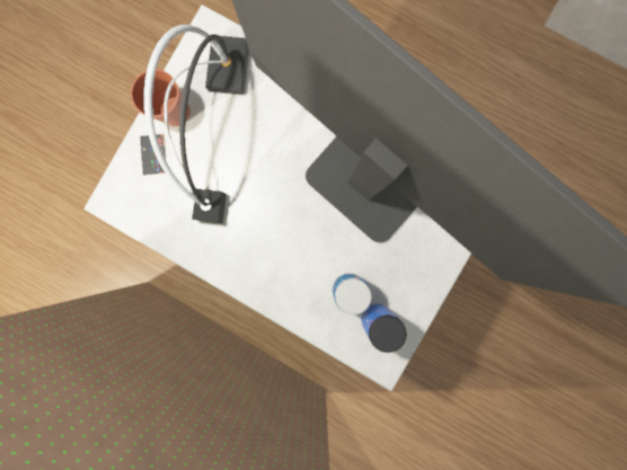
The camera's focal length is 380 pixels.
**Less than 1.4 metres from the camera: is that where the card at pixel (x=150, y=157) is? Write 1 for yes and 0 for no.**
1

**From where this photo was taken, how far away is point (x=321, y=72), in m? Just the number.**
0.453

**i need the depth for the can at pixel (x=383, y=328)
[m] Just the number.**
0.656

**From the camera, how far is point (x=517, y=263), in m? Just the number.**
0.514

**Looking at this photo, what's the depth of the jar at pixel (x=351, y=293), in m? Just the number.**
0.681

